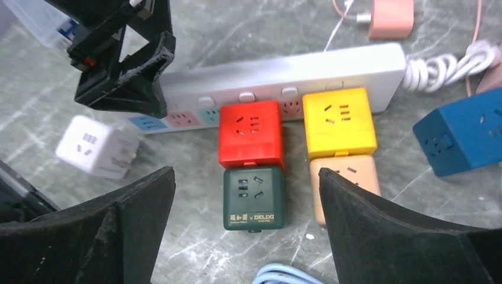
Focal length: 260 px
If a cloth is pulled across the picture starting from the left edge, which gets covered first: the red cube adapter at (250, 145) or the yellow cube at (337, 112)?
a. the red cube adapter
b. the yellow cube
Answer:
a.
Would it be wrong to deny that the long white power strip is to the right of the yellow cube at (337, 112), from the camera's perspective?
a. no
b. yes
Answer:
a.
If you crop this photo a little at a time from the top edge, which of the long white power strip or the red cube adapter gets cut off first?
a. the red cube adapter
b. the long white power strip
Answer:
b.
